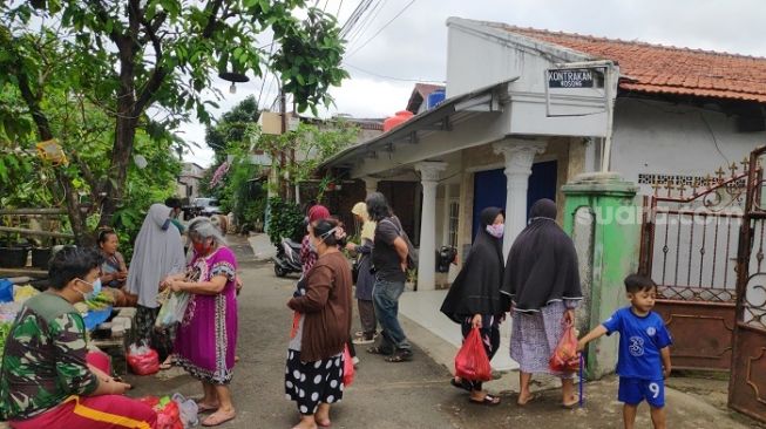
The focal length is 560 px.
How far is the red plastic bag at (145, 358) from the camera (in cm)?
502.7
